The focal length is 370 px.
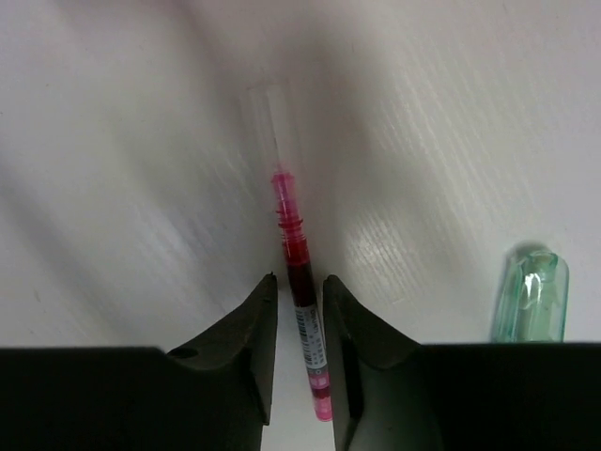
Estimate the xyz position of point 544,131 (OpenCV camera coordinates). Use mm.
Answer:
(87, -36, 134)

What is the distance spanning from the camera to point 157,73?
0.419 feet

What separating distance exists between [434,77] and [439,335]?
104mm

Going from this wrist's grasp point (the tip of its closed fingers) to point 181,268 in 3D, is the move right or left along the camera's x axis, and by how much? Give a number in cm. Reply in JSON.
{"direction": "left", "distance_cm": 4.8}

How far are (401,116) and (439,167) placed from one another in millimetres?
24

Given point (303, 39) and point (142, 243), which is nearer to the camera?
point (303, 39)

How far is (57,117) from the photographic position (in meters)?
0.132

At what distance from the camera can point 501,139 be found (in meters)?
0.135

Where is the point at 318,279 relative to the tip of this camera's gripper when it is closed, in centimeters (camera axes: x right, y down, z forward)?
(0.7, -0.2, 0.1)

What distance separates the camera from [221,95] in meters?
0.130

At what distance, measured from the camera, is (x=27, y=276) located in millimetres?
149

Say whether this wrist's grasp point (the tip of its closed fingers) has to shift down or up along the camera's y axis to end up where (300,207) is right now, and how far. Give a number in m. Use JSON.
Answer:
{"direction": "up", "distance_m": 0.030}

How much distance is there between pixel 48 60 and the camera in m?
0.126

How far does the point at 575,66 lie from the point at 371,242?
0.310 ft

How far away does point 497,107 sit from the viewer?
0.132 metres

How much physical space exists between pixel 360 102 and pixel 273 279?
72mm

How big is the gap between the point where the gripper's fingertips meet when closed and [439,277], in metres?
0.057

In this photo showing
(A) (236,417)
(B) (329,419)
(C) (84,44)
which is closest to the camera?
(A) (236,417)

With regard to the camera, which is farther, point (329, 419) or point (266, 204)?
point (329, 419)

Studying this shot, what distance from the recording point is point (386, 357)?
0.070m

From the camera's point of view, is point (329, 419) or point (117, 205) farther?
point (329, 419)

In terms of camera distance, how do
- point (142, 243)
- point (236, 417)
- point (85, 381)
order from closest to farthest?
point (85, 381)
point (236, 417)
point (142, 243)

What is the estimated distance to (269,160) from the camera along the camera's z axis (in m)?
0.136

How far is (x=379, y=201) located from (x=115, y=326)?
0.401 feet

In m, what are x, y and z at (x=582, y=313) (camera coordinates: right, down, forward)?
(0.118, 0.036, 0.156)

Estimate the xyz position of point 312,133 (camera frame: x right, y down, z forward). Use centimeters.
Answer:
(0.2, -3.5, 13.4)

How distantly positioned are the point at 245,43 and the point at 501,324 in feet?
0.488
